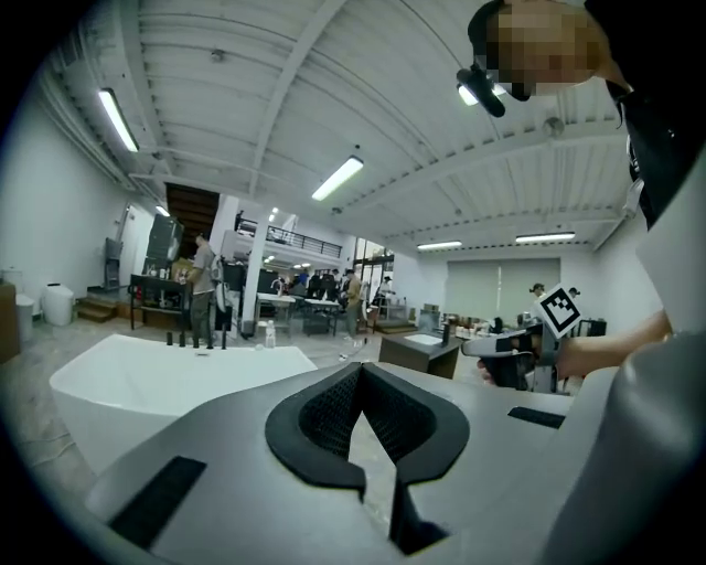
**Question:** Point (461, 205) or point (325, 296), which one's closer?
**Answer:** point (461, 205)

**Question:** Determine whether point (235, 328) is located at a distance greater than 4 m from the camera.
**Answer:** no

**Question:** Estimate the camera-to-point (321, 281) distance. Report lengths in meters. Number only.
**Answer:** 4.26

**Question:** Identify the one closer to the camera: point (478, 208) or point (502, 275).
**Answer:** point (478, 208)

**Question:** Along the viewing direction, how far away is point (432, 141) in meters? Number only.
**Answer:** 1.45

